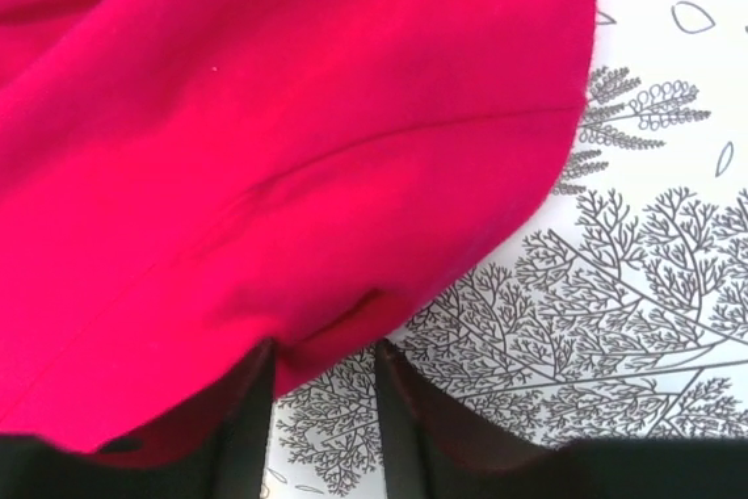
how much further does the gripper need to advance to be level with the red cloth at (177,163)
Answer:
36 mm in the pointing direction.
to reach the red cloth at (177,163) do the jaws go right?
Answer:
No
